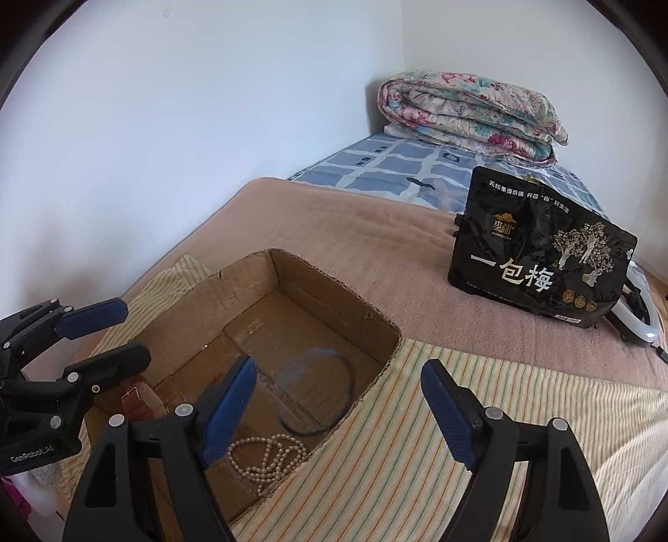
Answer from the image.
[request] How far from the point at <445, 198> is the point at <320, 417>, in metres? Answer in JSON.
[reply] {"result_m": 0.459}
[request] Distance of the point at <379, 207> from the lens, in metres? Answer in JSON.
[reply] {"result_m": 0.418}
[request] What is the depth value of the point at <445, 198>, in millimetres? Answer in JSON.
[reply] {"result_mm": 463}
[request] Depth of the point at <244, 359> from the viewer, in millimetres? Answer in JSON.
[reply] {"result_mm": 105}
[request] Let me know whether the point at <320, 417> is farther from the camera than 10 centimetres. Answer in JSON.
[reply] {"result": true}
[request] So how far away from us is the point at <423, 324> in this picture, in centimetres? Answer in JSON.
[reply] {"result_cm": 25.7}
